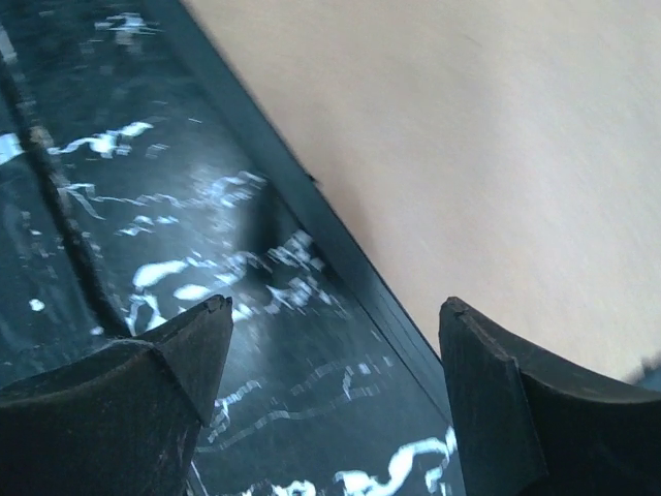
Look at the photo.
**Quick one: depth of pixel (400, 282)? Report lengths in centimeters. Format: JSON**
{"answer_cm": 22.8}

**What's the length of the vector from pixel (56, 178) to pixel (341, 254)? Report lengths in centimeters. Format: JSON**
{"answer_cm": 13.6}

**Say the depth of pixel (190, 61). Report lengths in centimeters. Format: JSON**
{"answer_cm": 20.3}

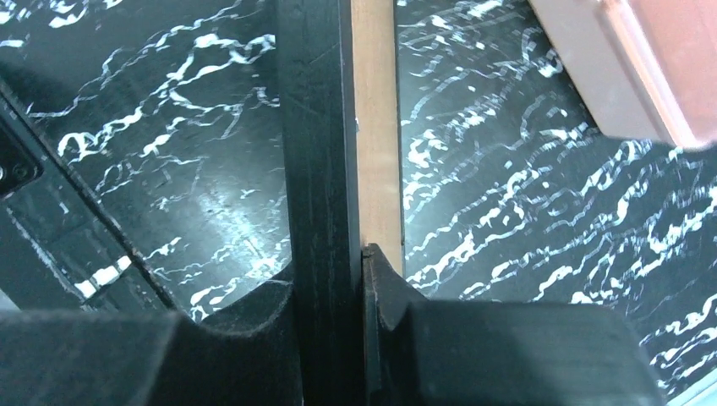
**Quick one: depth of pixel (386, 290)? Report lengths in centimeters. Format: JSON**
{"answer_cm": 9.2}

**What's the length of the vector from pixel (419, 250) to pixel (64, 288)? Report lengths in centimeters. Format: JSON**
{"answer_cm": 39.1}

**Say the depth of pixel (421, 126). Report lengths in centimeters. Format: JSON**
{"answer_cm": 42.1}

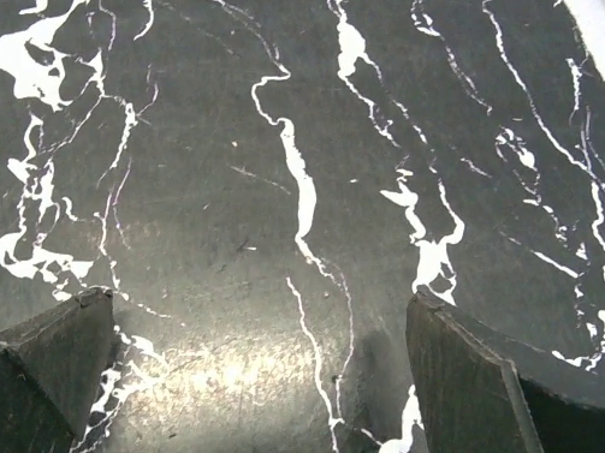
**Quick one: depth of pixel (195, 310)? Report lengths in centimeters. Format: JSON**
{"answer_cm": 16.8}

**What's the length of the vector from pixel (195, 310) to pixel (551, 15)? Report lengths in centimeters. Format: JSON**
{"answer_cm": 21.1}

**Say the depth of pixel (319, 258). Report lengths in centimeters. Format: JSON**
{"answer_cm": 18.2}

